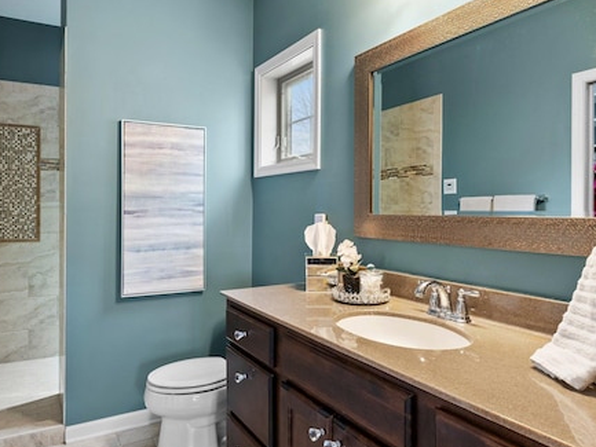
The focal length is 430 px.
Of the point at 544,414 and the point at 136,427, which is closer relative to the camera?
the point at 544,414

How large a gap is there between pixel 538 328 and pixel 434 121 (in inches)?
30.4

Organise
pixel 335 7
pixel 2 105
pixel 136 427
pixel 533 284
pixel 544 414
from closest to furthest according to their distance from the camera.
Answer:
pixel 544 414 → pixel 533 284 → pixel 335 7 → pixel 136 427 → pixel 2 105

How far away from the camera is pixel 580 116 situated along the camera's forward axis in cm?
118

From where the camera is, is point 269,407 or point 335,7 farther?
point 335,7

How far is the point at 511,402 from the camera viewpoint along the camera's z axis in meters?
0.82

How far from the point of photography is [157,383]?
2.05 meters

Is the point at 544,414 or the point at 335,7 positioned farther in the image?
the point at 335,7

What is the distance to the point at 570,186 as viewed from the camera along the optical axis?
1201 millimetres

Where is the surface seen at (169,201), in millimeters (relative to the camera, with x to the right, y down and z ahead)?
(-761, -132, 2484)

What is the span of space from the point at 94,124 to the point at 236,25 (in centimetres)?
111

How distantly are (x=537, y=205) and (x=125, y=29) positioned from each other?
87.9 inches

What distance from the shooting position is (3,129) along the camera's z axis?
3.20m

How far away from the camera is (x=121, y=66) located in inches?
92.1

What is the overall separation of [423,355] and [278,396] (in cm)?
60

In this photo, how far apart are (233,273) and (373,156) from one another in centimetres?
133

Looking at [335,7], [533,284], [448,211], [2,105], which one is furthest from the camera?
[2,105]

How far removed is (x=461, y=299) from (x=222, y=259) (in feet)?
5.38

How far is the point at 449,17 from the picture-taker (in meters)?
1.49

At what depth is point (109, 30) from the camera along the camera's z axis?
2.29 metres

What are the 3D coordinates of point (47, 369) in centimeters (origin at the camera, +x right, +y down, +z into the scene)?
(-192, 111, 318)

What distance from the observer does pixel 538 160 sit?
4.20ft

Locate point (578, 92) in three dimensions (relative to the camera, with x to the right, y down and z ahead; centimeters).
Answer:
(73, -35, 118)
